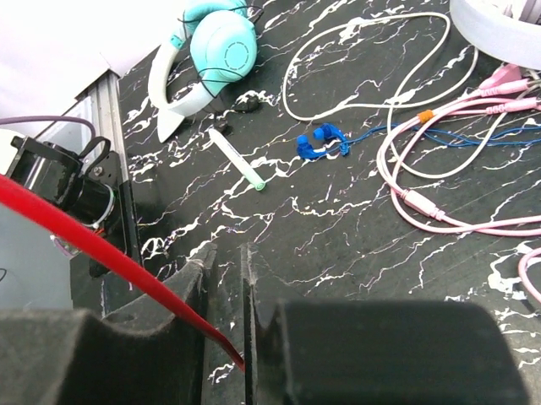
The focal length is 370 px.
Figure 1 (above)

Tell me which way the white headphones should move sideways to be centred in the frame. left
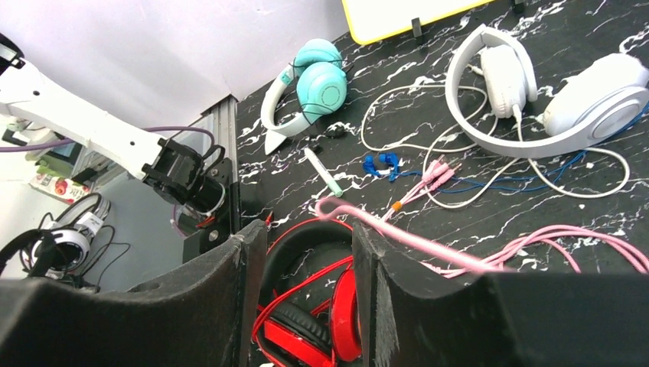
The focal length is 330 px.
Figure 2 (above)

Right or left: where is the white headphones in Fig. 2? right
